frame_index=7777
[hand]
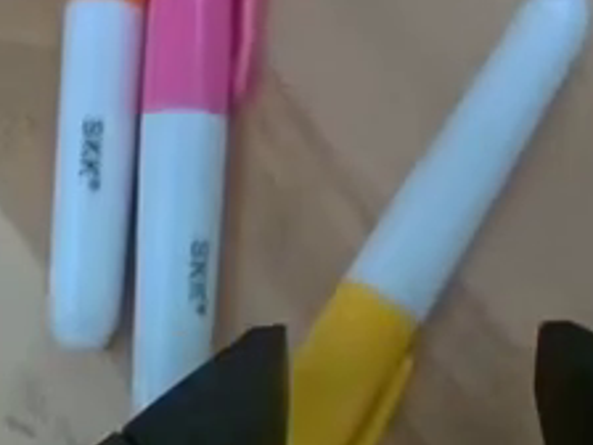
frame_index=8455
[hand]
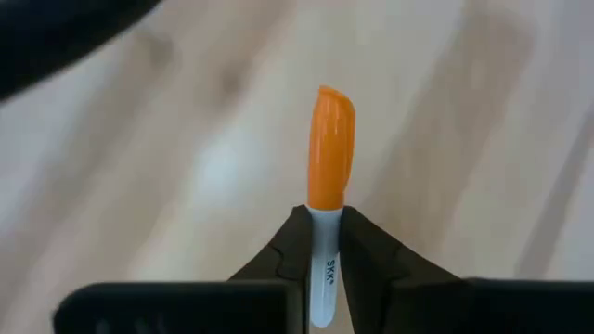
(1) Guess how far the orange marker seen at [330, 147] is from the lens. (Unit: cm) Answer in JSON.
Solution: {"result_cm": 9}
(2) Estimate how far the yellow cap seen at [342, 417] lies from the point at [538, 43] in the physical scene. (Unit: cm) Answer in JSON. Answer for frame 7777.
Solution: {"result_cm": 6}
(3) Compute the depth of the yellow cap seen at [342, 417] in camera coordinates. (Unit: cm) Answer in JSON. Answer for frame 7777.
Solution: {"result_cm": 11}
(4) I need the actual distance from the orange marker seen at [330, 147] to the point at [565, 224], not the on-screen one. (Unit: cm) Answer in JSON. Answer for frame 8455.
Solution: {"result_cm": 16}
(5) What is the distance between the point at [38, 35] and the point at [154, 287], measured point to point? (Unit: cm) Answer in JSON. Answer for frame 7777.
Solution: {"result_cm": 5}
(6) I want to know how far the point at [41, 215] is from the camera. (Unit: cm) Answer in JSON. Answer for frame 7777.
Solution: {"result_cm": 13}
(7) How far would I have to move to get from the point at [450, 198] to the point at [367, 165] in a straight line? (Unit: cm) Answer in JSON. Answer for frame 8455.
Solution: {"result_cm": 5}
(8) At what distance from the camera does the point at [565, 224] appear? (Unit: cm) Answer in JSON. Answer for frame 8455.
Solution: {"result_cm": 16}
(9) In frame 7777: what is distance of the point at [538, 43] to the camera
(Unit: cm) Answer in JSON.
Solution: {"result_cm": 12}
